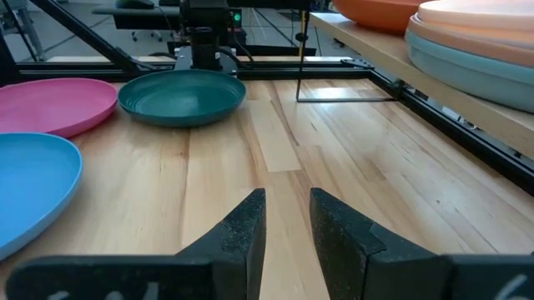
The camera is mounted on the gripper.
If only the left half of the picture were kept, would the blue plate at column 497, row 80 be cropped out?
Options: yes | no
yes
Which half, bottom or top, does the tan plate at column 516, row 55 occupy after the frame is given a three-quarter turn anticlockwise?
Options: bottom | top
bottom
